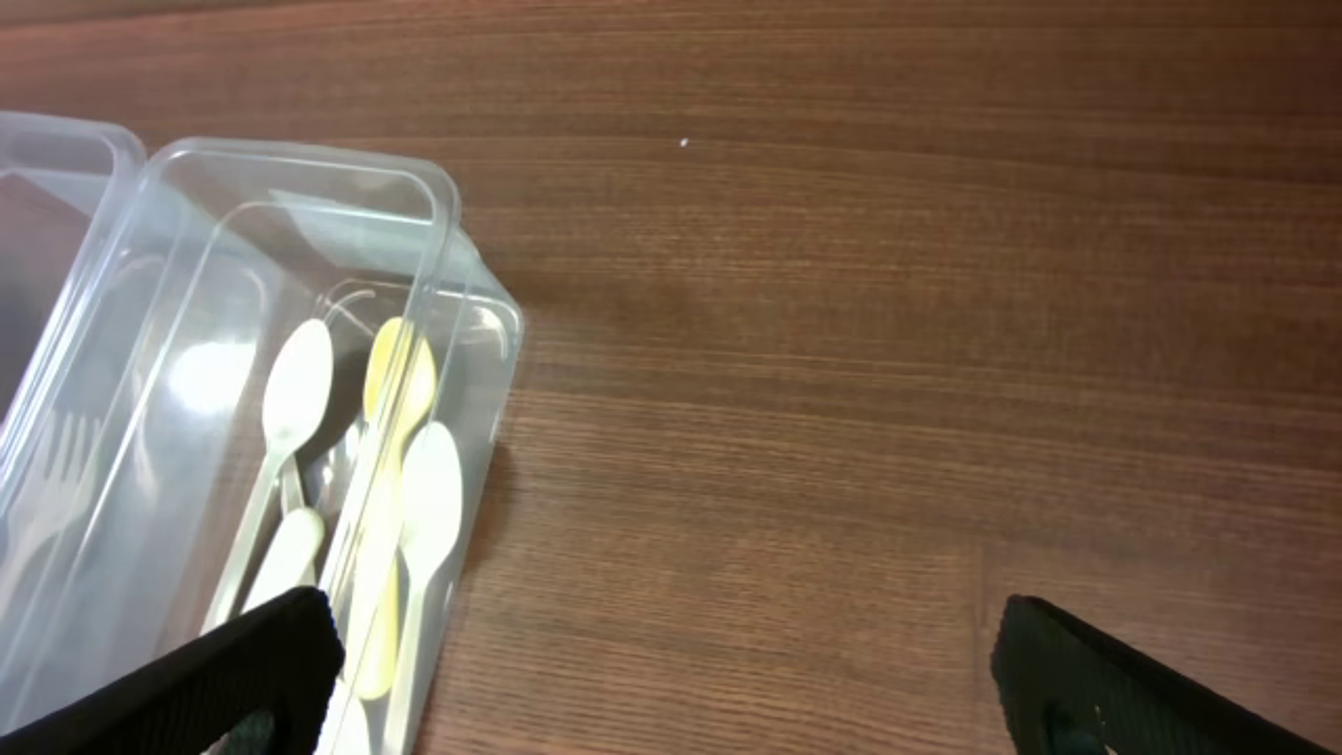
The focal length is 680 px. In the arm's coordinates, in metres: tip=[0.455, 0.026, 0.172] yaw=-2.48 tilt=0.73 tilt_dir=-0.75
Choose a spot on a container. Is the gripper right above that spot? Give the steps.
Container: at (273, 233)
Where the gripper would land: (728, 598)
Offset right in the picture ≈ -0.195 m
Offset up in the picture ≈ 0.149 m
Picture right, in the arm's axes = (cos(yaw), sin(yaw)) = (cos(-2.48), sin(-2.48)) = (-0.789, -0.614)
Picture up, in the arm's axes = (-sin(yaw), cos(yaw)) = (0.614, -0.789)
Move = offset right × picture right + offset up × picture up = -0.195 × (-0.789, -0.614) + 0.149 × (0.614, -0.789) = (0.245, 0.002) m
Target = tip + move = (0.455, 0.026) + (0.245, 0.002) = (0.700, 0.028) m
Distance to move = √(0.245² + 0.002²) = 0.245 m
Lined up (within 0.02 m)? 0.245 ≥ 0.02, so no
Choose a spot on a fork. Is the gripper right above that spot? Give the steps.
Fork: at (49, 506)
Where the gripper would land: (728, 598)
Offset right in the picture ≈ -0.247 m
Offset up in the picture ≈ 0.029 m
Picture right, in the arm's axes = (cos(yaw), sin(yaw)) = (cos(-2.48), sin(-2.48)) = (-0.789, -0.614)
Picture up, in the arm's axes = (-sin(yaw), cos(yaw)) = (0.614, -0.789)
Move = offset right × picture right + offset up × picture up = -0.247 × (-0.789, -0.614) + 0.029 × (0.614, -0.789) = (0.213, 0.129) m
Target = tip + move = (0.455, 0.026) + (0.213, 0.129) = (0.668, 0.155) m
Distance to move = √(0.213² + 0.129²) = 0.249 m
Lined up (within 0.02 m)? 0.249 ≥ 0.02, so no
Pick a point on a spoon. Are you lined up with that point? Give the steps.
Spoon: at (305, 363)
Where the gripper would land: (728, 598)
Offset right in the picture ≈ -0.187 m
Offset up in the picture ≈ 0.098 m
Picture right, in the arm's axes = (cos(yaw), sin(yaw)) = (cos(-2.48), sin(-2.48)) = (-0.789, -0.614)
Picture up, in the arm's axes = (-sin(yaw), cos(yaw)) = (0.614, -0.789)
Move = offset right × picture right + offset up × picture up = -0.187 × (-0.789, -0.614) + 0.098 × (0.614, -0.789) = (0.208, 0.037) m
Target = tip + move = (0.455, 0.026) + (0.208, 0.037) = (0.663, 0.063) m
Distance to move = √(0.208² + 0.037²) = 0.211 m
Lined up (within 0.02 m)? 0.211 ≥ 0.02, so no
